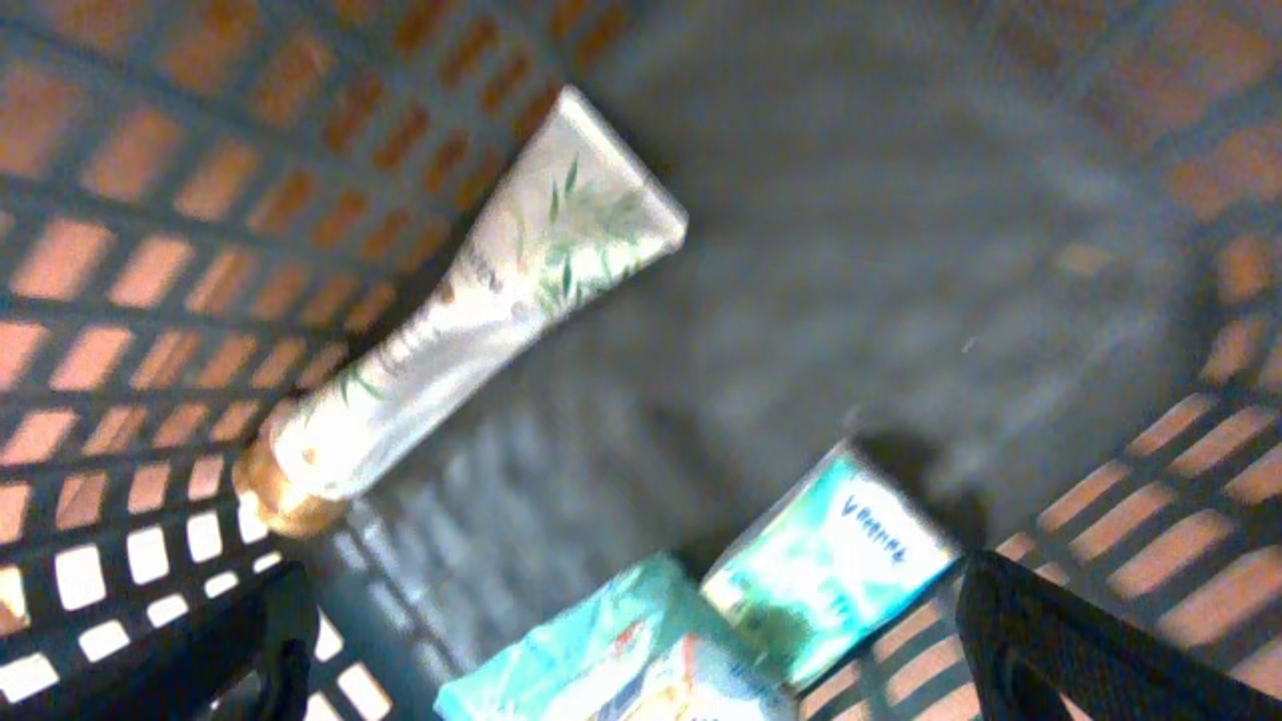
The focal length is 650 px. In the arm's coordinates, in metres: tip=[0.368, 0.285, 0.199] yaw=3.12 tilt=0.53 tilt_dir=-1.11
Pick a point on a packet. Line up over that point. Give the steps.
Packet: at (838, 557)
Going straight down, the gripper lands at: (752, 448)
Gap right in the picture ≈ 0.033 m
Gap up in the picture ≈ -0.034 m
Picture right, in the arm's axes = (cos(yaw), sin(yaw)) = (cos(3.12), sin(3.12)) = (-1.000, 0.022)
Picture up, in the arm's axes = (-sin(yaw), cos(yaw)) = (-0.022, -1.000)
Move = gap right × picture right + gap up × picture up = 0.033 × (-1.000, 0.022) + (-0.034) × (-0.022, -1.000) = (-0.032, 0.035) m
New position = tip + move = (0.368, 0.285) + (-0.032, 0.035) = (0.336, 0.320) m
Distance to move = √((-0.032)² + 0.035²) = 0.047 m
Lined up before the move (within 0.02 m)? 0.047 ≥ 0.02, so no
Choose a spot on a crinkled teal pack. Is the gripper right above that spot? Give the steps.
Crinkled teal pack: at (567, 667)
Going straight down, the gripper lands at: (752, 448)
Gap right in the picture ≈ -0.066 m
Gap up in the picture ≈ -0.082 m
Picture right, in the arm's axes = (cos(yaw), sin(yaw)) = (cos(3.12), sin(3.12)) = (-1.000, 0.022)
Picture up, in the arm's axes = (-sin(yaw), cos(yaw)) = (-0.022, -1.000)
Move = gap right × picture right + gap up × picture up = -0.066 × (-1.000, 0.022) + (-0.082) × (-0.022, -1.000) = (0.068, 0.081) m
New position = tip + move = (0.368, 0.285) + (0.068, 0.081) = (0.436, 0.366) m
Distance to move = √(0.068² + 0.081²) = 0.106 m
Lined up (within 0.02 m)? 0.106 ≥ 0.02, so no
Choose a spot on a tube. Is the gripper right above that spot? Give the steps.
Tube: at (581, 221)
Going straight down, the gripper lands at: (752, 448)
Gap right in the picture ≈ -0.060 m
Gap up in the picture ≈ 0.088 m
Picture right, in the arm's axes = (cos(yaw), sin(yaw)) = (cos(3.12), sin(3.12)) = (-1.000, 0.022)
Picture up, in the arm's axes = (-sin(yaw), cos(yaw)) = (-0.022, -1.000)
Move = gap right × picture right + gap up × picture up = -0.060 × (-1.000, 0.022) + 0.088 × (-0.022, -1.000) = (0.058, -0.089) m
New position = tip + move = (0.368, 0.285) + (0.058, -0.089) = (0.426, 0.196) m
Distance to move = √(0.058² + (-0.089)²) = 0.106 m
Lined up (within 0.02 m)? 0.106 ≥ 0.02, so no
